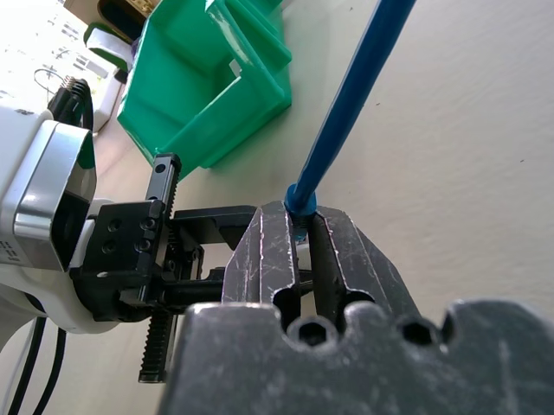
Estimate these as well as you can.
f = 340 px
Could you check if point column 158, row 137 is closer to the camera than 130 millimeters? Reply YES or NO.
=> NO
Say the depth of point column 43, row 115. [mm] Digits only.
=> 103
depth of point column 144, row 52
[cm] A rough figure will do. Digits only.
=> 31
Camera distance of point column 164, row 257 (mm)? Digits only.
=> 153
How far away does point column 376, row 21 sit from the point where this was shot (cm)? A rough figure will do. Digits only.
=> 6
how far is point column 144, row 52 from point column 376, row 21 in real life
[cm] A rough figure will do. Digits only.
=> 30
